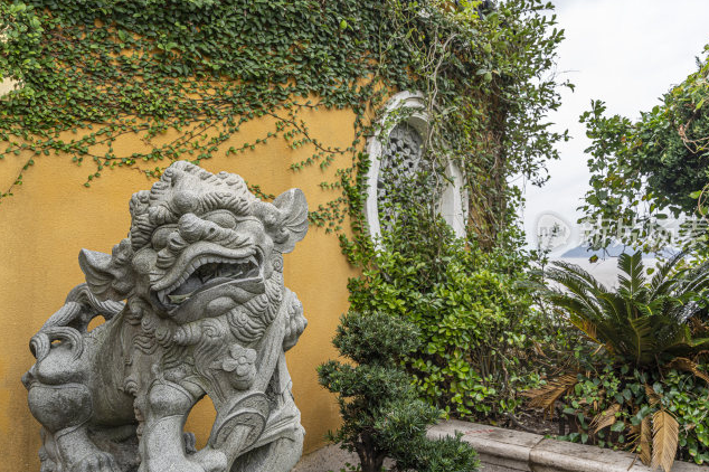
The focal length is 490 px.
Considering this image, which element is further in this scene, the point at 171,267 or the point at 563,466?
the point at 563,466

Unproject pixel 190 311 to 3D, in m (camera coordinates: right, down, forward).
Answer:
(-0.60, 0.27, 1.75)

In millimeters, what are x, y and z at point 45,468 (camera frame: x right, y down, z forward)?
(-1354, 1015, 2087)

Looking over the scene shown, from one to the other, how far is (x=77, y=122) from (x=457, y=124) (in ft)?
11.4

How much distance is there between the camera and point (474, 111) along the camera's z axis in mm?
4907

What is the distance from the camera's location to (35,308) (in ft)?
8.58

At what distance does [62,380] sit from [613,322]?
3.33 metres

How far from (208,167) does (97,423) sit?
172cm

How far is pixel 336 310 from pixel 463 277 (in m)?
1.03

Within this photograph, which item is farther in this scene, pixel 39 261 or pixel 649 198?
pixel 649 198

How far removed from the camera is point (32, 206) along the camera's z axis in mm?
2619

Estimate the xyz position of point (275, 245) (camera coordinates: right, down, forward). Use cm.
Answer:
(-33, 4, 199)

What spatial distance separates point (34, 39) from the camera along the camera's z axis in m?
2.55

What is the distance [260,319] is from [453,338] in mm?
2233

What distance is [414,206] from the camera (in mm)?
4532

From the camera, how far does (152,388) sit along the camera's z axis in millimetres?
1795

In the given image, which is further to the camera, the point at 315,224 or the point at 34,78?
the point at 315,224

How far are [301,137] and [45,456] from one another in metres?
2.50

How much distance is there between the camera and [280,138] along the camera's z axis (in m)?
3.55

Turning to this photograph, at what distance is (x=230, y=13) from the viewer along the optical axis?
10.7ft

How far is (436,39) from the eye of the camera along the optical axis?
457 centimetres

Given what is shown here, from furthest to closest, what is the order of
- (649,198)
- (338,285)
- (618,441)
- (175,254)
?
(649,198) → (338,285) → (618,441) → (175,254)

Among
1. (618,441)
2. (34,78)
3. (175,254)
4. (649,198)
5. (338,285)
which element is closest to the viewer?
(175,254)
